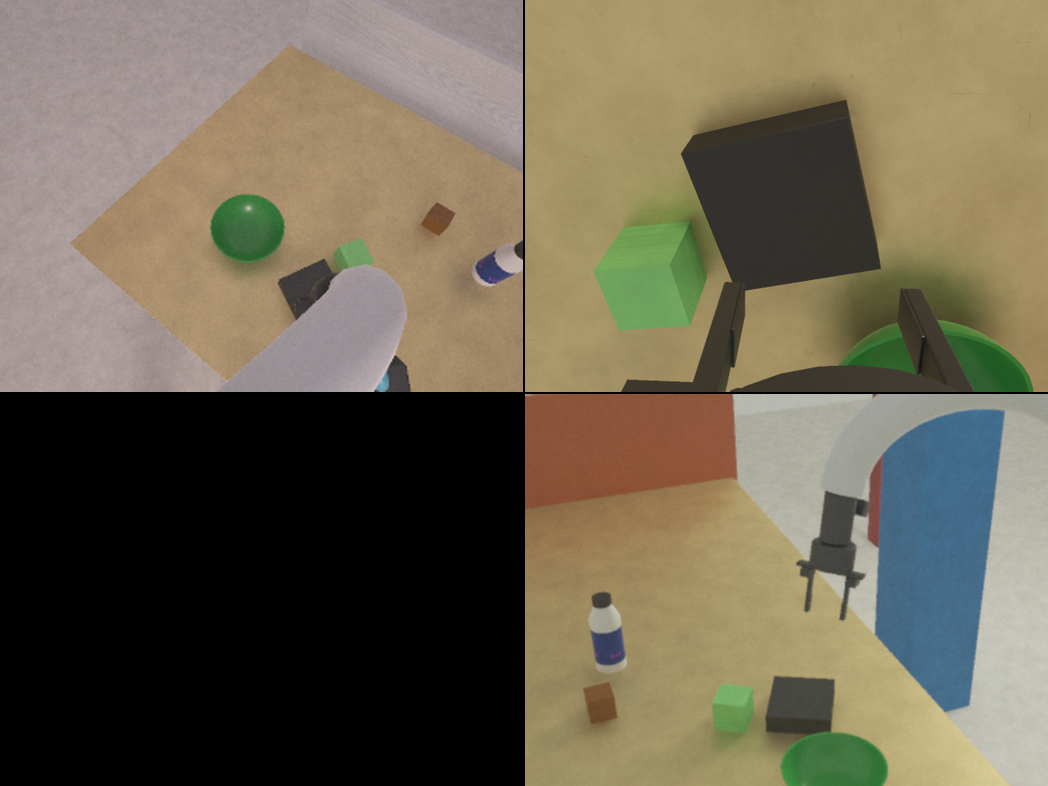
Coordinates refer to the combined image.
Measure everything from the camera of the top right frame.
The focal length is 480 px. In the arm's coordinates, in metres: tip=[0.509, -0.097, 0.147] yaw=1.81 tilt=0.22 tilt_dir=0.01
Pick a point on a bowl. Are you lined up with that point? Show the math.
Bowl: at (970, 353)
Going straight down, the gripper lands at: (824, 148)
Offset right in the picture ≈ 0.115 m
Offset up in the picture ≈ -0.165 m
Picture right, in the arm's axes = (cos(yaw), sin(yaw)) = (cos(1.81), sin(1.81)) = (-0.237, 0.972)
Picture up, in the arm's axes = (-sin(yaw), cos(yaw)) = (-0.972, -0.237)
Move = offset right · picture right + offset up · picture up = 0.115 · (-0.237, 0.972) + (-0.165) · (-0.972, -0.237) = (0.133, 0.151) m
Goal = tip + move = (0.509, -0.097) + (0.133, 0.151) = (0.642, 0.054) m
Distance to move = √(0.133² + 0.151²) = 0.201 m
Lined up (within 0.02 m)? 0.201 ≥ 0.02, so no
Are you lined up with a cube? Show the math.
Cube: at (652, 276)
Going straight down, the gripper lands at: (824, 148)
Offset right in the picture ≈ -0.095 m
Offset up in the picture ≈ -0.079 m
Picture right, in the arm's axes = (cos(yaw), sin(yaw)) = (cos(1.81), sin(1.81)) = (-0.237, 0.972)
Picture up, in the arm's axes = (-sin(yaw), cos(yaw)) = (-0.972, -0.237)
Move = offset right · picture right + offset up · picture up = -0.095 · (-0.237, 0.972) + (-0.079) · (-0.972, -0.237) = (0.099, -0.074) m
Goal = tip + move = (0.509, -0.097) + (0.099, -0.074) = (0.608, -0.171) m
Distance to move = √(0.099² + (-0.074)²) = 0.124 m
Lined up (within 0.02 m)? 0.124 ≥ 0.02, so no
